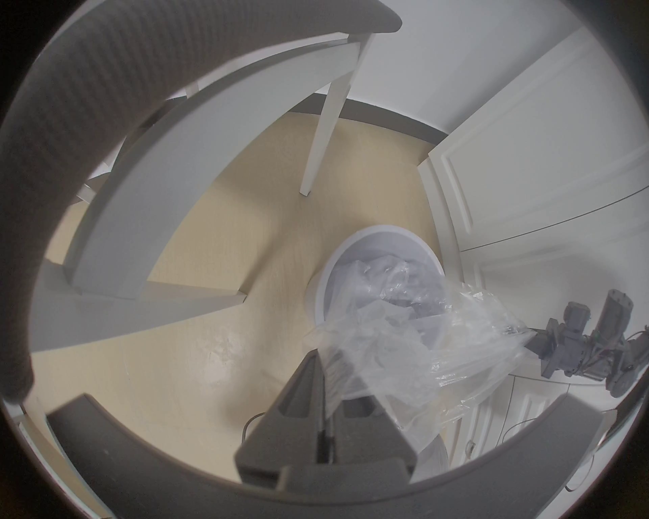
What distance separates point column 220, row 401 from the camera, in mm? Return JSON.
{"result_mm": 328}
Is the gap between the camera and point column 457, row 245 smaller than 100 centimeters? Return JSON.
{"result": true}
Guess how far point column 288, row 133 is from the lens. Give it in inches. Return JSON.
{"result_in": 20.1}
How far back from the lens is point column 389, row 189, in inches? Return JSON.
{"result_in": 22.6}
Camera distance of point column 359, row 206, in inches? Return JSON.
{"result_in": 20.7}
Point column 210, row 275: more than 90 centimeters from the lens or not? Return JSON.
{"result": false}
